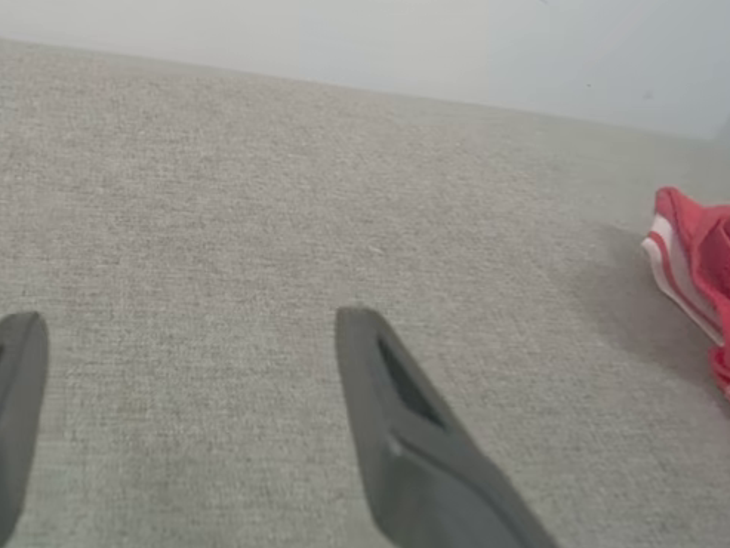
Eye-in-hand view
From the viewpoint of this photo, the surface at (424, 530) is 7.8 cm away.
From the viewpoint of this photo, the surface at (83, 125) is 27.7 cm away.
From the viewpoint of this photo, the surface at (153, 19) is 53.0 cm away.
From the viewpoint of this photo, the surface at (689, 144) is 46.8 cm away.
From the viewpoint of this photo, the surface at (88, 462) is 16.6 cm away.
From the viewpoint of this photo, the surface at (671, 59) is 71.1 cm away.
